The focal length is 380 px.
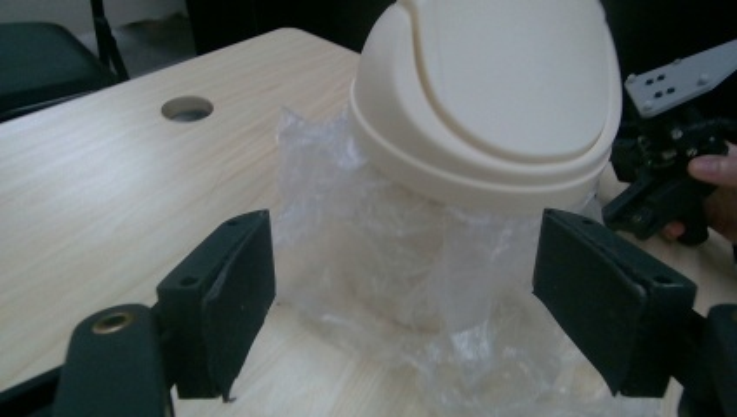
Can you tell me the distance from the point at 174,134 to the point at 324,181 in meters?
0.23

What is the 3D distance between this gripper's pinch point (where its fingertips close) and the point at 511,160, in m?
0.07

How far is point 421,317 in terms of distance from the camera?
8.66 inches

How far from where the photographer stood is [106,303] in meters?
0.23

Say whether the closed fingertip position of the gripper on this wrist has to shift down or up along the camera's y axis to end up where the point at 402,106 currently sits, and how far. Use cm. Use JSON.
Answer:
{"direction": "up", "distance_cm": 4.9}

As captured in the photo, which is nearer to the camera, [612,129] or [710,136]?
[612,129]

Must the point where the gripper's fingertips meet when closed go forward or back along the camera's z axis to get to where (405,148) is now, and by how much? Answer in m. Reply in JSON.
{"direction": "forward", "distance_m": 0.047}

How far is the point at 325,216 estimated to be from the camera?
0.21 meters

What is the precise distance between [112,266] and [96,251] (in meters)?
0.02

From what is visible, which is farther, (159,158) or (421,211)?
(159,158)

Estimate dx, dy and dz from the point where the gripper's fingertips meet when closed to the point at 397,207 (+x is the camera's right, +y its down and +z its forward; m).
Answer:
(0.004, -0.008, 0.067)

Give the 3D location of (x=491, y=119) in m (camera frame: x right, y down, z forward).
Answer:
(0.050, -0.036, 0.153)

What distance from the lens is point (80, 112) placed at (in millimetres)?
358

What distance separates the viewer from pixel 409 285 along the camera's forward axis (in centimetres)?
20.5

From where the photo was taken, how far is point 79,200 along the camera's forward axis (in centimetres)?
28.6

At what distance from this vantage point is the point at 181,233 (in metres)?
0.28

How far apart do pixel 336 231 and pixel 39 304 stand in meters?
0.19

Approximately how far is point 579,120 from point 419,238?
0.09 metres

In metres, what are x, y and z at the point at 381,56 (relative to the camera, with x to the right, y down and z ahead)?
(0.005, -0.065, 0.160)

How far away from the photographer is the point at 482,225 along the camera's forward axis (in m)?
0.17

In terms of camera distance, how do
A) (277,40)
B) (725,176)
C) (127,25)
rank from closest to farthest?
(725,176), (277,40), (127,25)

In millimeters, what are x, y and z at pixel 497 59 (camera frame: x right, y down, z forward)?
(54, -62, 157)

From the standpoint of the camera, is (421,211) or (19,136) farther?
(19,136)

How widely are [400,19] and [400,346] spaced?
0.19 meters

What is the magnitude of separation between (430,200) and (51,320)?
233mm

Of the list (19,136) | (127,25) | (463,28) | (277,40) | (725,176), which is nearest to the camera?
(463,28)

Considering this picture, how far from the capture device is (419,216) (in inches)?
6.91
